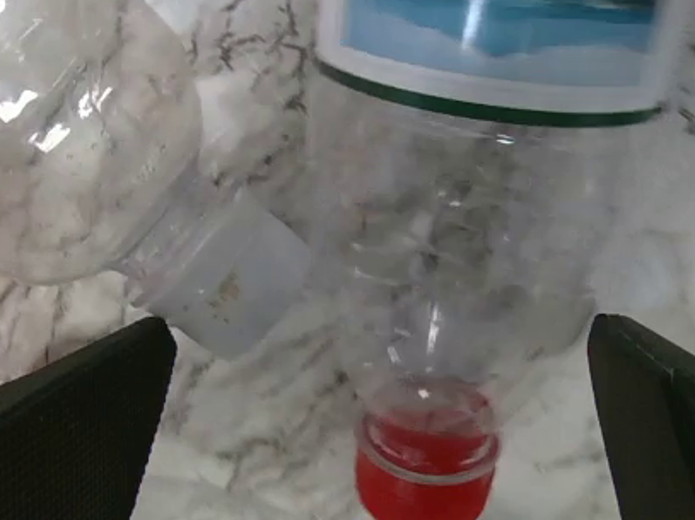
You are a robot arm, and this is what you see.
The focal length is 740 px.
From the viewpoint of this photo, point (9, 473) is 4 in away.
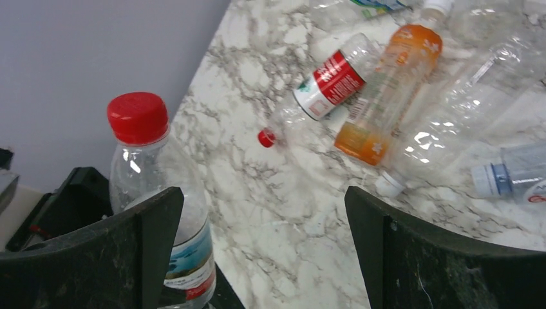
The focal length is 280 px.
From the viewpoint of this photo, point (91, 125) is 27 in away.
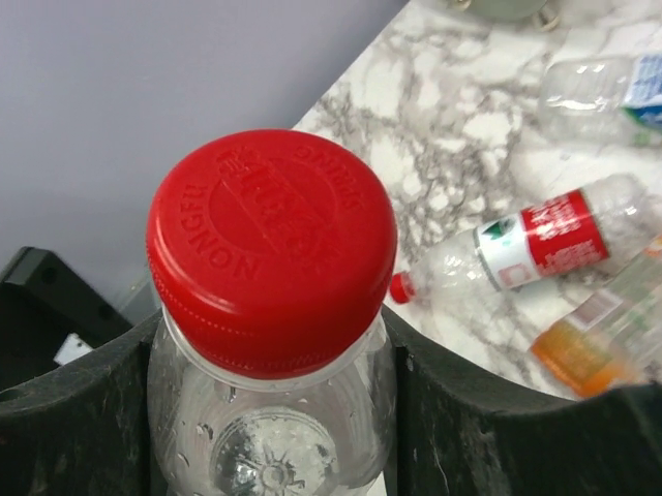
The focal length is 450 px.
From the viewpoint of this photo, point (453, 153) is 21 in away.
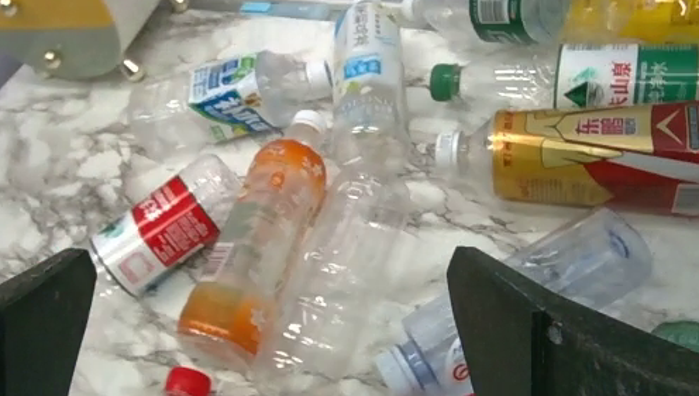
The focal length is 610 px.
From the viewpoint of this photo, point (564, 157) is 17 in away.
